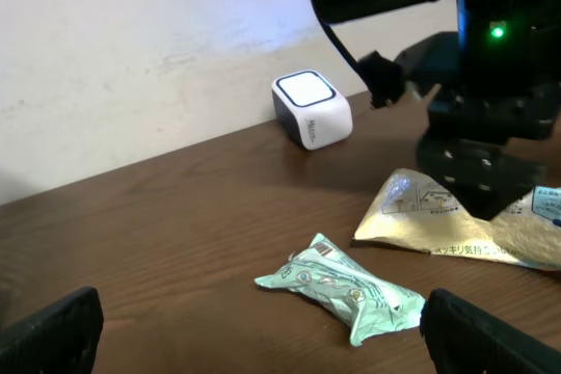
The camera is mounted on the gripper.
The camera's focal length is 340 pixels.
Looking at this frame, should the TCP go left to align with the white barcode scanner located at (313, 110)?
Answer: No.
lateral/vertical alignment correction for the teal plastic packet located at (377, 306)
Report lengths in cm.
Answer: 8.6 cm right, 11.1 cm down.
Ignoring left-right and up-down, how far ahead of the fingers along the approach axis is the white barcode scanner located at (313, 110) in cm?
Answer: Approximately 40.5 cm.
